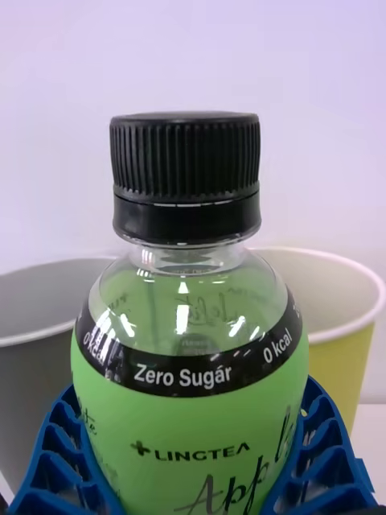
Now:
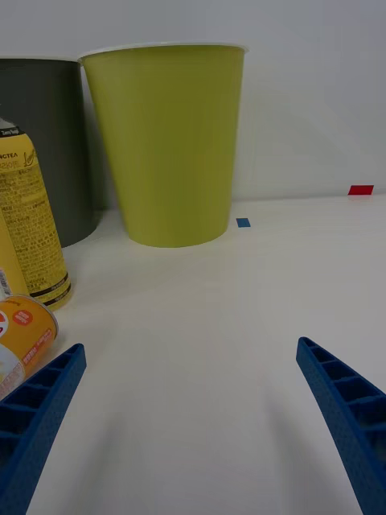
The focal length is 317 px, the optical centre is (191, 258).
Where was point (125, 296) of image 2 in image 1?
out of view
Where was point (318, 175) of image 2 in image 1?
out of view
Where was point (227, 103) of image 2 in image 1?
[355, 370]
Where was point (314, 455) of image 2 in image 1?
out of view
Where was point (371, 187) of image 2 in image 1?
out of view
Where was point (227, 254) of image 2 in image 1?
out of view
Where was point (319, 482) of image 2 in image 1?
out of view
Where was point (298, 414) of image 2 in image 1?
out of view
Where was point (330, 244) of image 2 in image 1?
out of view
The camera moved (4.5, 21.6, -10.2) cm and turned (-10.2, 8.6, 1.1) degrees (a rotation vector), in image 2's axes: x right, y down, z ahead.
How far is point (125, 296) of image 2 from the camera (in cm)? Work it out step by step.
In image 1: out of view, so can't triangulate
Depth ≈ 32.9 cm
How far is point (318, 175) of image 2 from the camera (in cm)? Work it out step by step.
In image 1: out of view, so can't triangulate
Depth ≈ 57.0 cm
